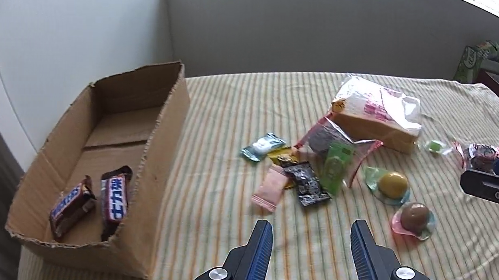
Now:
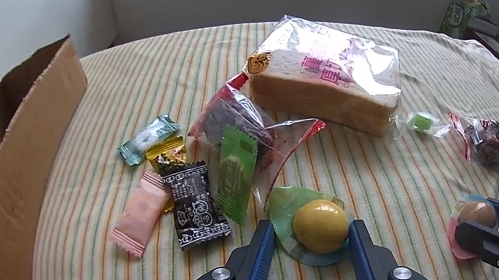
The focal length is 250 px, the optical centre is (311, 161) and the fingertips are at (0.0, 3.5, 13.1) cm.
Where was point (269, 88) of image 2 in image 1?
[345, 122]
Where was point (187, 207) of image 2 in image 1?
[305, 183]
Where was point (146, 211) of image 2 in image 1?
[277, 186]
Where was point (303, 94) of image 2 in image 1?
[365, 126]
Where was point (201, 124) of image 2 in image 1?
[308, 140]
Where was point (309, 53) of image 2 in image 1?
[368, 101]
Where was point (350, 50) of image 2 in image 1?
[391, 100]
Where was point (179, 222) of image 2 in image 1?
[300, 191]
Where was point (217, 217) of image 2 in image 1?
[322, 190]
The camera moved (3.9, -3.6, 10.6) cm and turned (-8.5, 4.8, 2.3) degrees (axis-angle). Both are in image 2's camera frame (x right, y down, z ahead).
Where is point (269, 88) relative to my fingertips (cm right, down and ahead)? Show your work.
Same point in image 1: (345, 122)
Lens distortion: small
Without the rotation = (345, 122) rotated by (8.5, -4.8, -2.3) degrees = (322, 82)
Parallax in x = 322 - 269 = 53 px
Pixels from centre = 322 - 311 = 11 px
Depth = (focal length * move right - pixels from centre * move ahead) / parallax = (250 * 3.9 - 11 * 10.6) / 53 = (975 - 116.6) / 53 = 858.4 / 53 = 16.2 cm
Right of the camera: about -2.8 cm
Down from the camera: about -4.9 cm
From the fingertips = (right, down, depth) - fingertips = (-2.8, -4.9, 16.2) - (0.0, 3.5, 13.1) = (-2.8, -8.4, 3.1) cm
Would closing now pinch that exact spot? no
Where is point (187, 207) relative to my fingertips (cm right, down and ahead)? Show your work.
Same point in image 1: (305, 183)
Lens distortion: too large to triangulate
Depth: about 11.5 cm
Right of the camera: about -6.4 cm
Down from the camera: about 2.3 cm
From the fingertips = (right, down, depth) - fingertips = (-6.4, 2.3, 11.5) - (0.0, 3.5, 13.1) = (-6.4, -1.2, -1.6) cm
Would closing now pinch that exact spot? no
